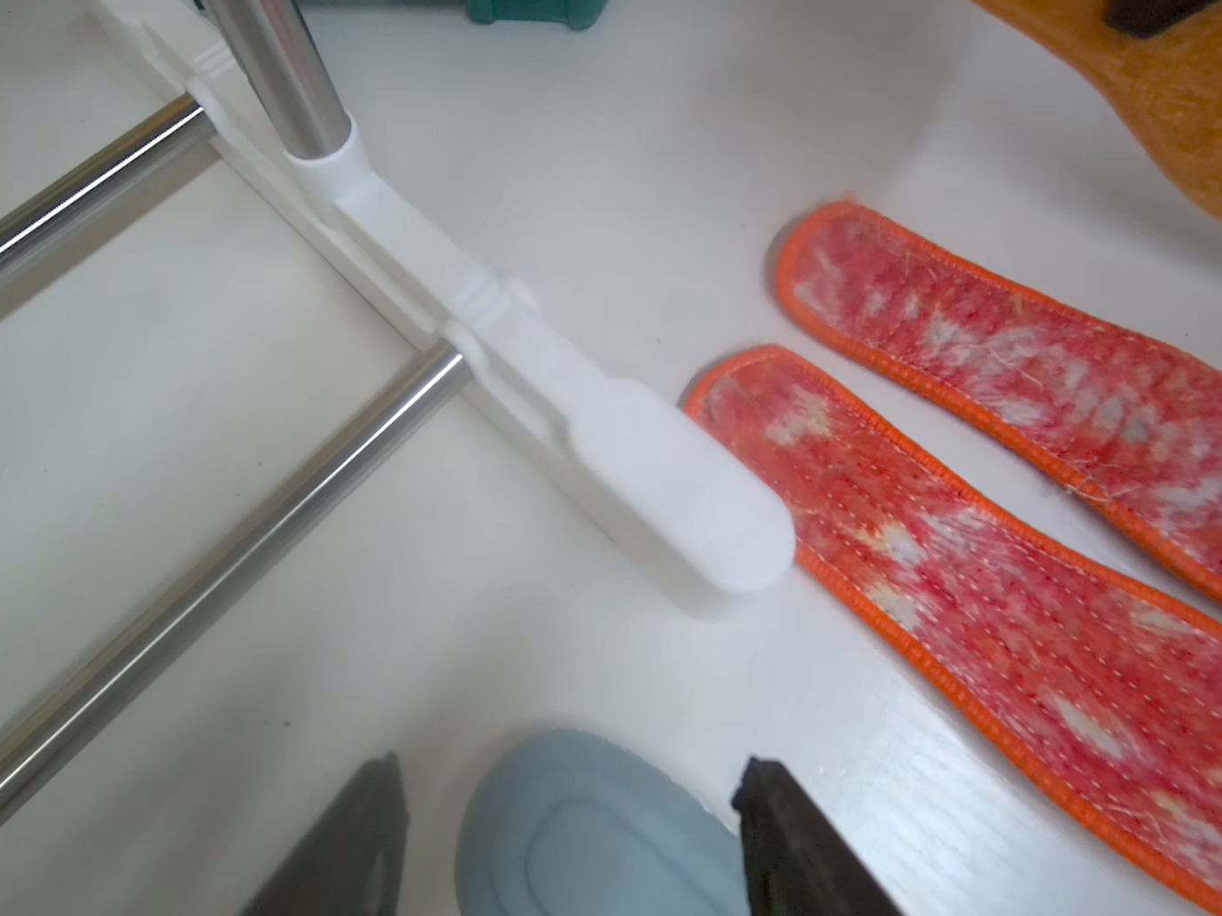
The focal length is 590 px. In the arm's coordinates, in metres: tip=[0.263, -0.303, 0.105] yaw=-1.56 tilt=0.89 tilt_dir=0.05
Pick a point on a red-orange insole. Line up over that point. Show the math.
Red-orange insole: at (1169, 735)
Going straight down, the gripper lands at: (587, 766)
Gap right in the picture ≈ 0.170 m
Gap up in the picture ≈ 0.008 m
Picture right, in the arm's axes = (cos(yaw), sin(yaw)) = (cos(-1.56), sin(-1.56)) = (0.011, -1.000)
Picture up, in the arm's axes = (-sin(yaw), cos(yaw)) = (1.000, 0.011)
Move = gap right * picture right + gap up * picture up = 0.170 * (0.011, -1.000) + 0.008 * (1.000, 0.011) = (0.010, -0.170) m
New position = tip + move = (0.263, -0.303) + (0.010, -0.170) = (0.273, -0.473) m
Distance to move = sqrt(0.010^2 + (-0.170)^2) = 0.170 m
Already lined up (within 0.02 m)? 0.170 >= 0.02, so no
